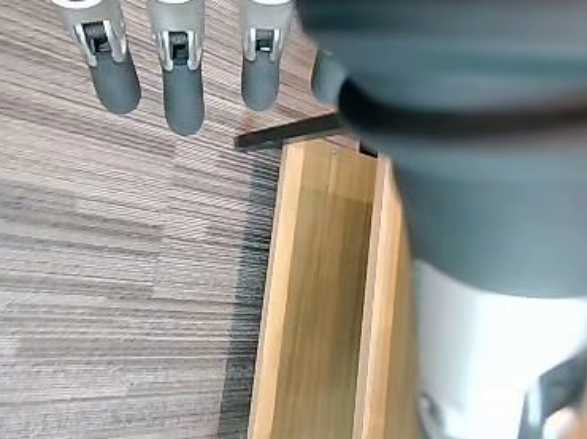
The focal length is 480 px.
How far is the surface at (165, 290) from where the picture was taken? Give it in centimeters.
66.1cm.
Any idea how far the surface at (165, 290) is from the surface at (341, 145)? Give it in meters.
0.341m.
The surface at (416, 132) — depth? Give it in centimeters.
6.5cm.
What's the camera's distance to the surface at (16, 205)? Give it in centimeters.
51.9cm.
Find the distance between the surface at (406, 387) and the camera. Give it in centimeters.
52.7cm.
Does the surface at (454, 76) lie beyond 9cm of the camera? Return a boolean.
False
